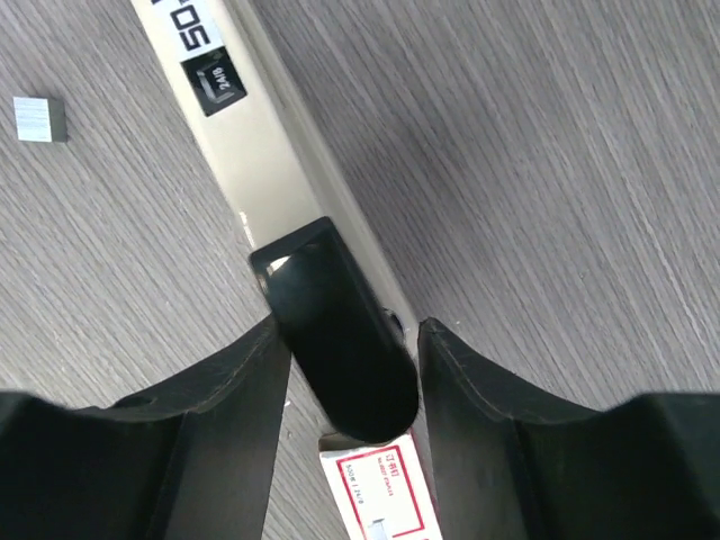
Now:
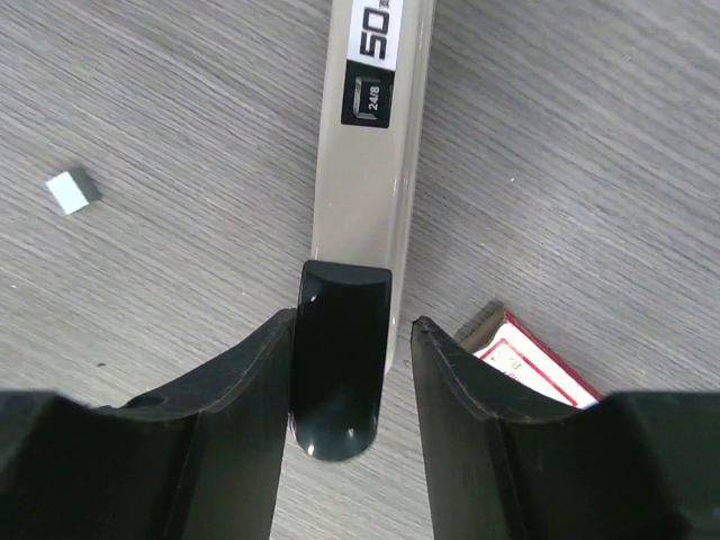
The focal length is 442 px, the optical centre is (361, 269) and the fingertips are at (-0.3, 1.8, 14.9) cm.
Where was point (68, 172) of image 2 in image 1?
[46, 100]
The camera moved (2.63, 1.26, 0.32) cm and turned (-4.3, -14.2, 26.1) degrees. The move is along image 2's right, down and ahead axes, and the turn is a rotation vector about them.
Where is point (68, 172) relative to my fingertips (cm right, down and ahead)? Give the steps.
In image 1: (46, 100)
Lens distortion: small
Without the rotation = (46, 100) rotated by (4.3, 14.2, -26.1) degrees = (141, 205)
Disparity in x = 141 - 68 = 73 px
Pixels from centre = 141 - 361 = -220 px
Depth = (focal length × move right - pixels from centre × move ahead) / disparity = (442 × 2.63 - (-220) × 0.32) / 73 = (1162.46 - (-70.4)) / 73 = 1232.86 / 73 = 16.9 cm
Right of the camera ≈ -11.4 cm
Down from the camera ≈ -3.7 cm
From the fingertips = (right, down, depth) - fingertips = (-11.4, -3.7, 16.9) - (-0.3, 1.8, 14.9) = (-11.1, -5.5, 2.0) cm
Between the fingers? no
